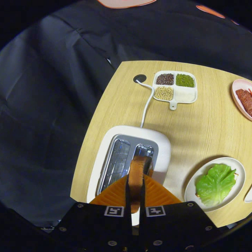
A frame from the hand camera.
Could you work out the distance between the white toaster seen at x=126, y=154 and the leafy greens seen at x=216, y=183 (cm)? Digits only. 26.5
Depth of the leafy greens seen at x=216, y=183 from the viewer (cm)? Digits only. 19.4
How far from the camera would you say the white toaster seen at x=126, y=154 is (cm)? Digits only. 19.1
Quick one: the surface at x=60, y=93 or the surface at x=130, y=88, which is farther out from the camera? surface at x=60, y=93
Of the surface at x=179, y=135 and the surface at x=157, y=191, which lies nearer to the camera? surface at x=157, y=191
